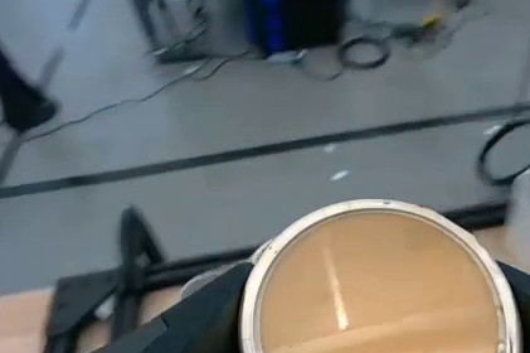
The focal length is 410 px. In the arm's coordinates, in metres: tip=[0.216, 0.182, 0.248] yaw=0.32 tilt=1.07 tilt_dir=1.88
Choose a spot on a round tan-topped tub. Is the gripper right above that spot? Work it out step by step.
Round tan-topped tub: pixel (379, 315)
Spot straight below the gripper: (363, 284)
Error right in the picture ≈ 0.001 m
Error up in the picture ≈ -0.017 m
Picture right, in the arm's axes = (cos(yaw), sin(yaw)) = (cos(0.32), sin(0.32)) = (0.949, 0.315)
Picture up, in the arm's axes = (-sin(yaw), cos(yaw)) = (-0.315, 0.949)
Move = error right × picture right + error up × picture up = 0.001 × (0.949, 0.315) + (-0.017) × (-0.315, 0.949) = (0.006, -0.016) m
Goal = tip + move = (0.216, 0.182) + (0.006, -0.016) = (0.222, 0.166) m
Distance to move = √(0.006² + (-0.016)²) = 0.017 m
Lined up (within 0.02 m)? 0.017 < 0.02, so yes
